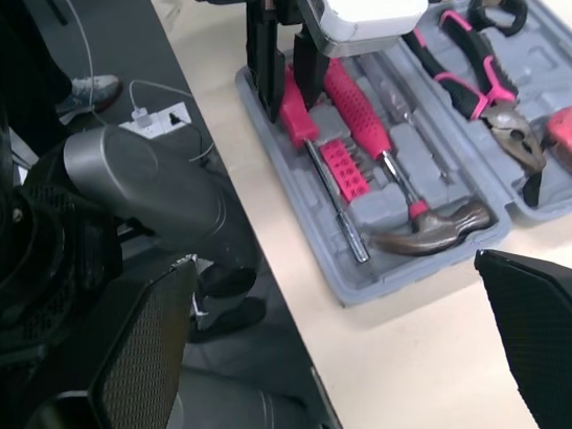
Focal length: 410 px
Which is at a greater distance from the camera, pixel (58,326) or pixel (366,415)?

Pixel (58,326) sits farther back.

Give me the range from the camera to the tool case @ (297,193). Answer in cm.

It's roughly 27.6 centimeters from the lens.

As seen in the photo, which lies farther from the camera: pixel (380,335) or pixel (531,39)?

Pixel (531,39) lies farther out.

In this picture, how far from the camera is pixel (17,230)? Answer in cm.

28.1 centimeters, roughly.

